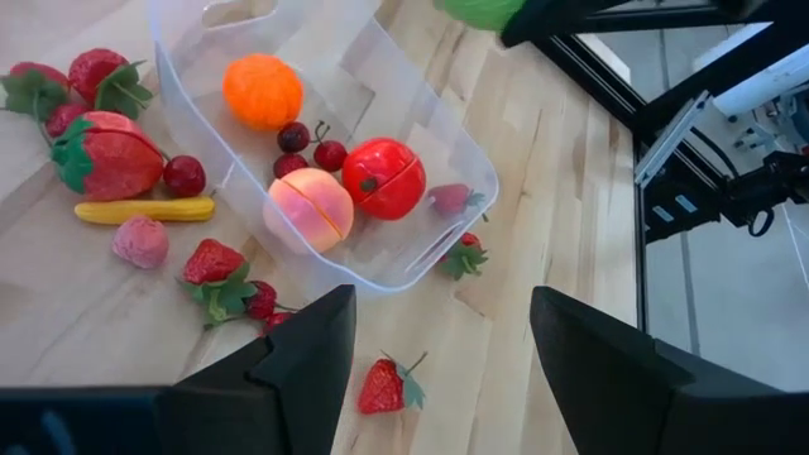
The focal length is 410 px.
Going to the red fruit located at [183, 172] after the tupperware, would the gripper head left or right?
left
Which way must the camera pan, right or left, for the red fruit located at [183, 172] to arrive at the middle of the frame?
left
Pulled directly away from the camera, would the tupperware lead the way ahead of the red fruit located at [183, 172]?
yes
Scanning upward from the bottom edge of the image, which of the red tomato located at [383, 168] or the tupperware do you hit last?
the tupperware
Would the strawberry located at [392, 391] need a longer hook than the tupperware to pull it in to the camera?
no
